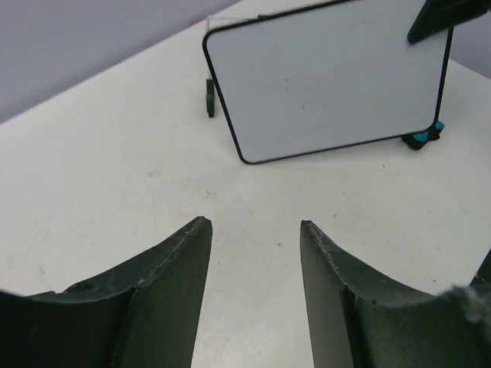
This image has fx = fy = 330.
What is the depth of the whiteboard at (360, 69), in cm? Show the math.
Physical size: about 30.0 cm
Endpoints: (219, 96), (448, 53)
Apparent size = sqrt((448 - 219)^2 + (96 - 53)^2) = 233 px
Distance = focal length * physical size / apparent size = 330 * 30.0 / 233 = 42.5 cm
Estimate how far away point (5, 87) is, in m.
0.527
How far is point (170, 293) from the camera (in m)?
0.089
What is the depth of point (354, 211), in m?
0.492
